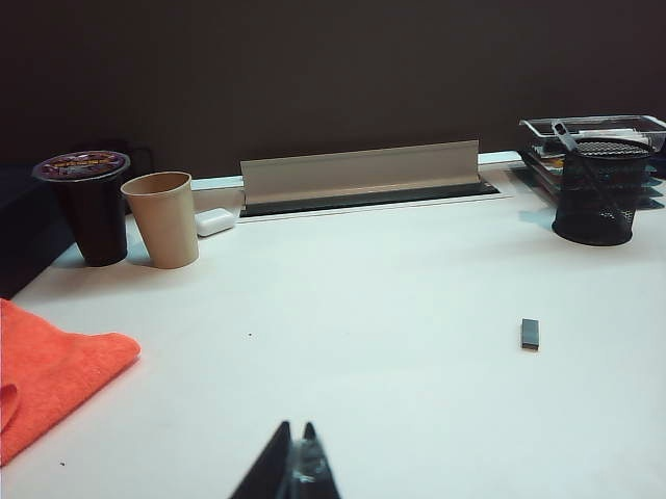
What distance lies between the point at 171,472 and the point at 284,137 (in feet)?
1.777

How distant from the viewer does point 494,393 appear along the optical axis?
1.098 ft

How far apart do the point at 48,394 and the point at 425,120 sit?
612mm

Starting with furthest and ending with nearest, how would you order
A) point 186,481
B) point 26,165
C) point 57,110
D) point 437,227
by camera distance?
point 57,110 > point 26,165 > point 437,227 > point 186,481

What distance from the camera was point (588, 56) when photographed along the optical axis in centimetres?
72.2

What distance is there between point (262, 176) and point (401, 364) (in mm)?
444

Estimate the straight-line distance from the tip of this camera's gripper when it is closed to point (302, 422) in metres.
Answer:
0.243

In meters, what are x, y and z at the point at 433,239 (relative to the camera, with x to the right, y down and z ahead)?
(0.109, -0.013, 0.560)

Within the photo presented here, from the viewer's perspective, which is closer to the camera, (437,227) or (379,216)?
(437,227)

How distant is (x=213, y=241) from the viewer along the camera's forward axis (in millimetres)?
596

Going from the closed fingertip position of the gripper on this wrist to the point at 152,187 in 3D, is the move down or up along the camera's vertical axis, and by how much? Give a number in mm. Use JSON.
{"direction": "up", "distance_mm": 110}

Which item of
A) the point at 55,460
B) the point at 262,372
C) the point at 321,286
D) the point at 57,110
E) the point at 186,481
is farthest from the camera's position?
the point at 57,110

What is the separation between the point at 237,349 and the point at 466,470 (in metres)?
0.205

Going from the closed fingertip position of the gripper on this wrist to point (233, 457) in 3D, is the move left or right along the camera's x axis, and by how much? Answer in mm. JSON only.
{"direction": "left", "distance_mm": 60}

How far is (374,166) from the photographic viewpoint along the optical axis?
0.734 metres

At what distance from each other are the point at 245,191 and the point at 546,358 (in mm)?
510

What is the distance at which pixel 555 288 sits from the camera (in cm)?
44.9

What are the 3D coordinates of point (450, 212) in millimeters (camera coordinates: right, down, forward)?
(144, -51, 628)

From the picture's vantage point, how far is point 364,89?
712 millimetres

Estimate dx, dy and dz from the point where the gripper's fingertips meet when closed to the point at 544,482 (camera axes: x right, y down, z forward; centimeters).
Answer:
(12.5, 9.5, 17.6)

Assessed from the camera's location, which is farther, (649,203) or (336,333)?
(649,203)

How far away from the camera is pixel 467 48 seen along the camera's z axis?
0.697 meters

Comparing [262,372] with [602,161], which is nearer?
[262,372]

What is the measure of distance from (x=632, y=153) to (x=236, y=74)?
516 mm

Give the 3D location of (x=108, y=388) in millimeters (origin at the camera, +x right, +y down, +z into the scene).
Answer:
(-180, 107, 368)

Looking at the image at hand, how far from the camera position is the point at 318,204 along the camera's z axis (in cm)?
68.9

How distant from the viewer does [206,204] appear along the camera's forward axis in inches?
28.27
